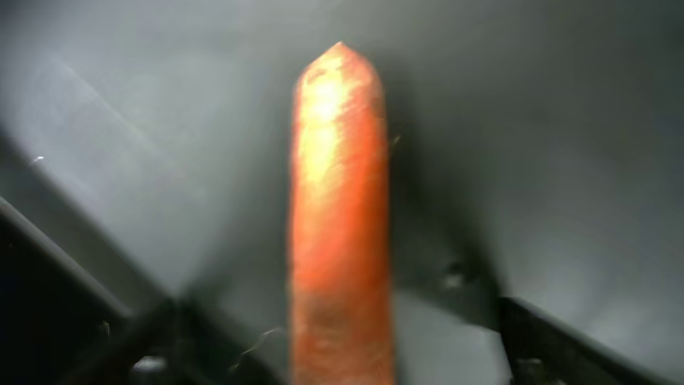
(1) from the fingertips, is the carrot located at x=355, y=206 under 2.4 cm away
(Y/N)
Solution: N
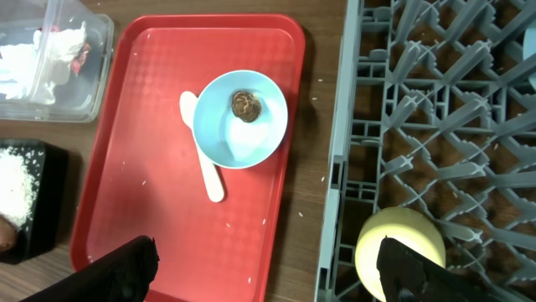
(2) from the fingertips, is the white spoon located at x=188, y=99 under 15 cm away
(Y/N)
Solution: N
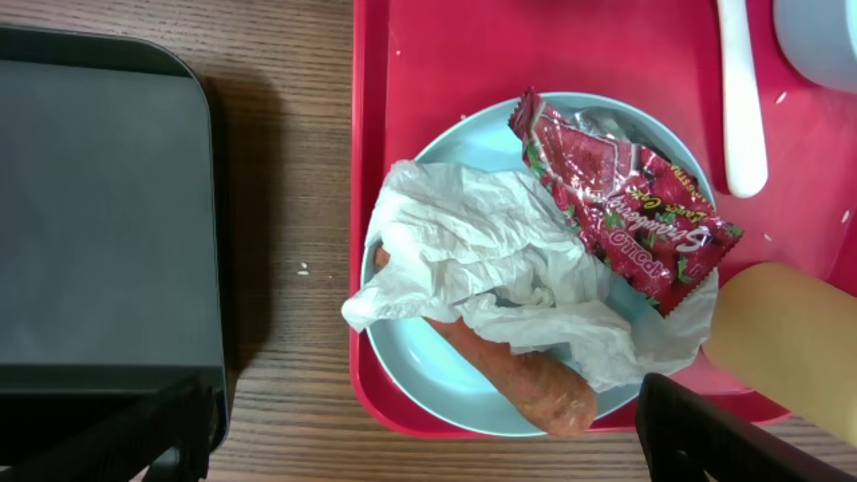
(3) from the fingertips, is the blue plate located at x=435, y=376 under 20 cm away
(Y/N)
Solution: Y
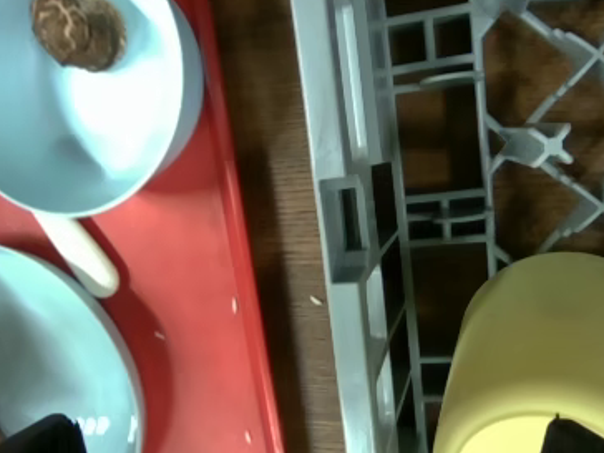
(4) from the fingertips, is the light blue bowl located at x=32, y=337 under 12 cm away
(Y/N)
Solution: N
